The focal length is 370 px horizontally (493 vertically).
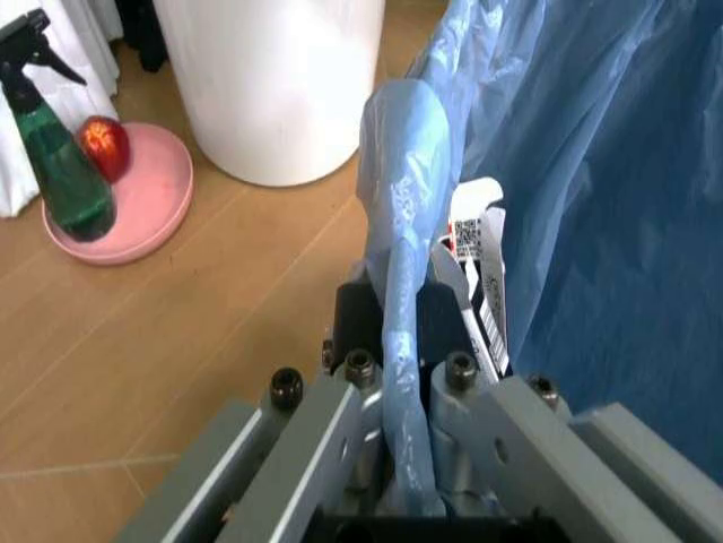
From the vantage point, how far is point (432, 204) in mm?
114

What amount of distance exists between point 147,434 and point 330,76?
1.397 ft

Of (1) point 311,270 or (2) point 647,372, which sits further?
(1) point 311,270

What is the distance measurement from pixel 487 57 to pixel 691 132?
9.5 centimetres

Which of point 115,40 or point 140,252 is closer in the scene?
point 140,252

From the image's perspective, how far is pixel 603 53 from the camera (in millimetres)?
164

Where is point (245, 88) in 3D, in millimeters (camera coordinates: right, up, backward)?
(-156, 189, -498)

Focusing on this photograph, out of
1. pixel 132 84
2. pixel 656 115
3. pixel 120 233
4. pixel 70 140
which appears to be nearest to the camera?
pixel 656 115

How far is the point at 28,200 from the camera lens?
1.795ft

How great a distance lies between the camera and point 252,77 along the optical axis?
19.10 inches

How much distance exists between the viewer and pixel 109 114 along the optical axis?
588mm

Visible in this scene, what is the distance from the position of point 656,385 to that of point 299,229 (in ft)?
1.59

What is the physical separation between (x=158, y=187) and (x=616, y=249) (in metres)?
0.61

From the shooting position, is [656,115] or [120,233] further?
[120,233]

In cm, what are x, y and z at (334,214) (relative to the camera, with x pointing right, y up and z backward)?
(-4.2, 7.4, -61.6)

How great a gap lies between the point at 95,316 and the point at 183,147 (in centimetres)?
23.4

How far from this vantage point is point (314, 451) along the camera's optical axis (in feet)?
0.23

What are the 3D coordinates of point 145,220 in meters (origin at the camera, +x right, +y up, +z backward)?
(-0.330, 0.060, -0.556)

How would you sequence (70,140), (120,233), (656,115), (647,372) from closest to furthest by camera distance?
(656,115) → (647,372) → (70,140) → (120,233)

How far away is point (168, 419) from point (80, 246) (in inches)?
9.65

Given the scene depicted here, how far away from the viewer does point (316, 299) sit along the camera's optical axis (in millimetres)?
546

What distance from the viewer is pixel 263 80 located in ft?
1.60

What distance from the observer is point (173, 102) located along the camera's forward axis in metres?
0.68
